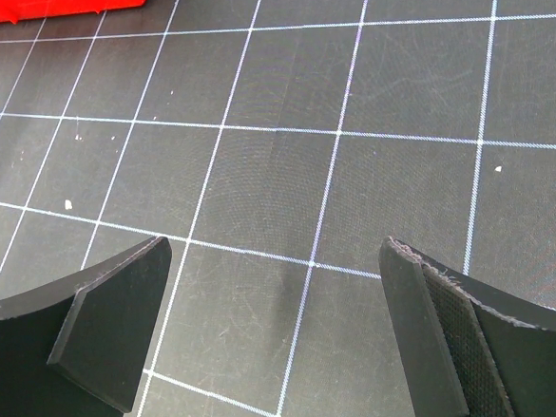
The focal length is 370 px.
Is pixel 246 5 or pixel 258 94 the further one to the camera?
pixel 246 5

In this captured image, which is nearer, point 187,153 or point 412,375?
point 412,375

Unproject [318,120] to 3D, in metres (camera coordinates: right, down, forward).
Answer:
(0.034, -0.074, 0.311)

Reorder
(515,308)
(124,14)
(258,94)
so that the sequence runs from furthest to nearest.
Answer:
(124,14)
(258,94)
(515,308)

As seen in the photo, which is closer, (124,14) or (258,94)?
(258,94)

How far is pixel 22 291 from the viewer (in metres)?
0.360

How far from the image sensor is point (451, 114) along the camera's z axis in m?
0.277

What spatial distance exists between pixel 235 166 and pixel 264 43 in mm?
128

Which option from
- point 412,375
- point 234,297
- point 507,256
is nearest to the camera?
point 412,375

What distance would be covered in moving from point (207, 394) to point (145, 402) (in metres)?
0.054

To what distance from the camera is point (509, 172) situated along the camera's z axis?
252 mm

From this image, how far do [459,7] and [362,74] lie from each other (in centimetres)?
9.5

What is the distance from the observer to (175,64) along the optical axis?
0.385 m

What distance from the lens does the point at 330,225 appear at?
28.2 centimetres

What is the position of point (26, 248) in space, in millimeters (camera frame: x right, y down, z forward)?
(-255, 40, 375)

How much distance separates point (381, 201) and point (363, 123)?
0.068 metres

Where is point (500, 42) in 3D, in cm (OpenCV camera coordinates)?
(17.1, -12.8, 28.1)

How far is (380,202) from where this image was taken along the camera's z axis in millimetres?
275

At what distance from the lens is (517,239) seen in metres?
0.239

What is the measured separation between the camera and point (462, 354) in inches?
3.37

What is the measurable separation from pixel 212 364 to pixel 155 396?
5.4 centimetres

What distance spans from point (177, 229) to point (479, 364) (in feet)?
0.914

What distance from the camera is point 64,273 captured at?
0.350 m
